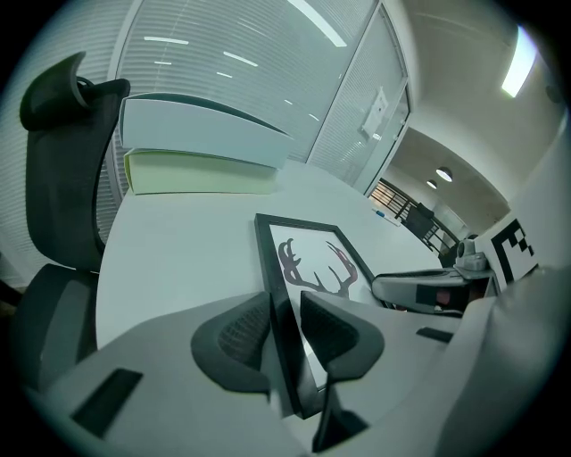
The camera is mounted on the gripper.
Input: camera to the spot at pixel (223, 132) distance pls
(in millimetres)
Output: It's 143 mm away.
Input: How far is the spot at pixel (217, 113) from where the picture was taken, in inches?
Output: Looks like 4.8 in.
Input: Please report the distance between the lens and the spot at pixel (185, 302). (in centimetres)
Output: Its depth is about 8.0 cm.
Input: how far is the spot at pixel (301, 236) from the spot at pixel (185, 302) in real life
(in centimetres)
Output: About 14.1 cm, straight-line.
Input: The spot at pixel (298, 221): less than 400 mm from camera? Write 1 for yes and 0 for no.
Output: 1
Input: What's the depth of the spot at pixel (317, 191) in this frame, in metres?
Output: Roughly 0.422 m.
